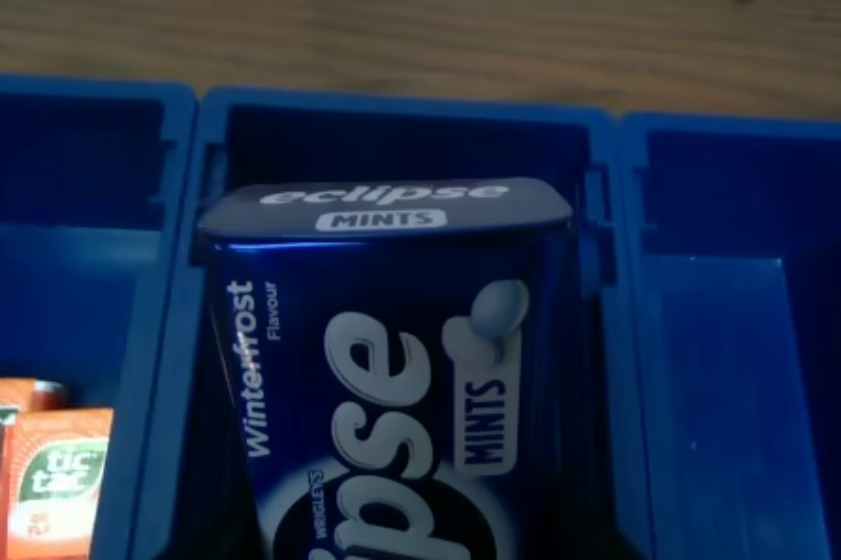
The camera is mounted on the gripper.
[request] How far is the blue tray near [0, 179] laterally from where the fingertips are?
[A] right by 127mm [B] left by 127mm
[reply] [B]
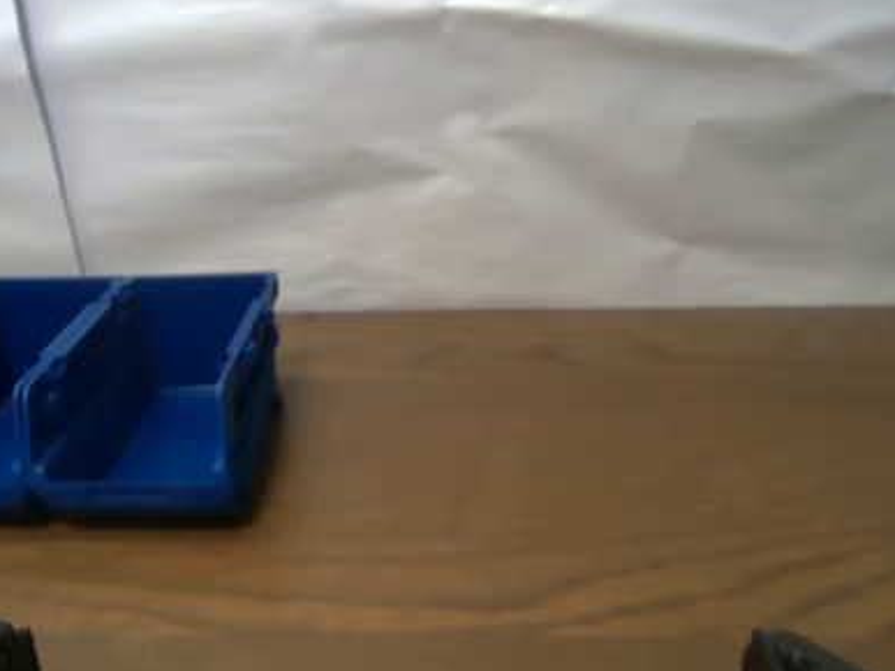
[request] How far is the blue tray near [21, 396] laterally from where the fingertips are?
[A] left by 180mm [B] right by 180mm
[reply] [A]
